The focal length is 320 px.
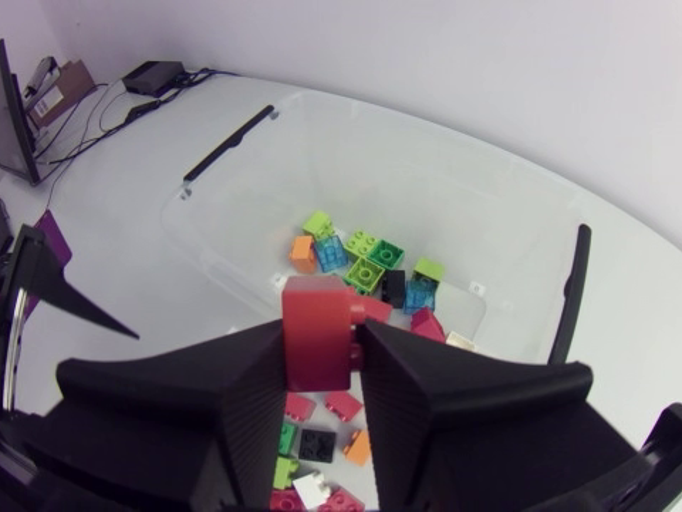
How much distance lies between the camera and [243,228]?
29.8 centimetres

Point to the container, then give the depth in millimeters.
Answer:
(456,148), 235 millimeters

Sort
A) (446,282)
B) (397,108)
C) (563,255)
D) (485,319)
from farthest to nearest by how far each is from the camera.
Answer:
(397,108) → (446,282) → (485,319) → (563,255)

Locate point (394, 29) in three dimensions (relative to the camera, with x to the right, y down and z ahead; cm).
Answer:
(8.9, -35.9, 41.8)

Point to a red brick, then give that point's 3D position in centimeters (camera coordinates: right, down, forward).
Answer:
[316, 334], at (-0.7, 2.3, 9.1)

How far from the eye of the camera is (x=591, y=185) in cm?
41.3

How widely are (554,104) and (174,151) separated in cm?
67.4

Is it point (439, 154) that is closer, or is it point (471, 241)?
point (439, 154)

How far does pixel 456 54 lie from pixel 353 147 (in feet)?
0.919

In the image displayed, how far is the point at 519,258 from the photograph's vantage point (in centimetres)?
26.7

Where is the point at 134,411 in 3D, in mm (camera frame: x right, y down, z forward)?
(-31, 24, 37)

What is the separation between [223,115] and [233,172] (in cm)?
42.7

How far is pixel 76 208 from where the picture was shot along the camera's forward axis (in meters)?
0.508

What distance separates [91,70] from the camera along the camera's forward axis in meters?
1.237

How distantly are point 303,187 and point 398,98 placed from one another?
315 millimetres

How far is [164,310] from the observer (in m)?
0.371

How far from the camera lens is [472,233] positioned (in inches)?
11.20

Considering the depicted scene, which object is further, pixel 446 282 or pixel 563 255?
pixel 446 282

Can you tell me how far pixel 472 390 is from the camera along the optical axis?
4.3 cm
